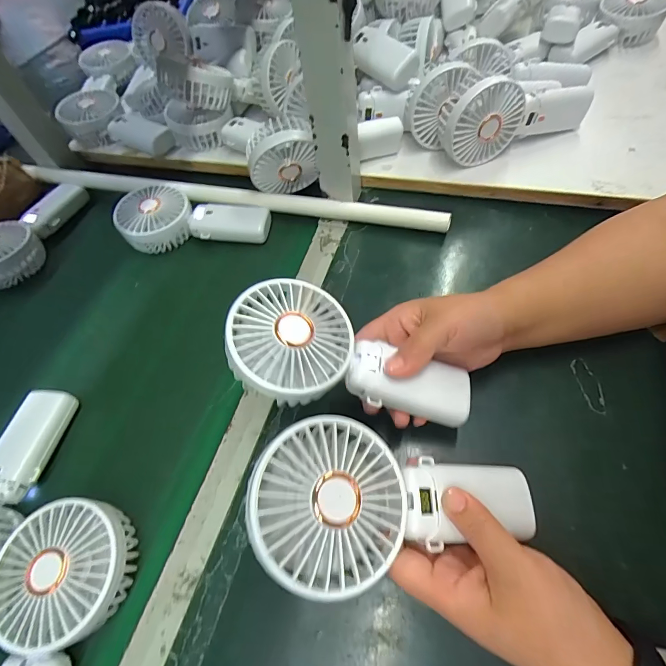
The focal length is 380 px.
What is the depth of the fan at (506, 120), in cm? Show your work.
Endpoints: (441, 145), (593, 89)
Actual span ≈ 18.3 cm
Apparent span = √((593 - 441)² + (145 - 89)²) = 162 px
Depth = focal length · actual span / apparent span = 380 · 18.3 / 162 = 42.9 cm
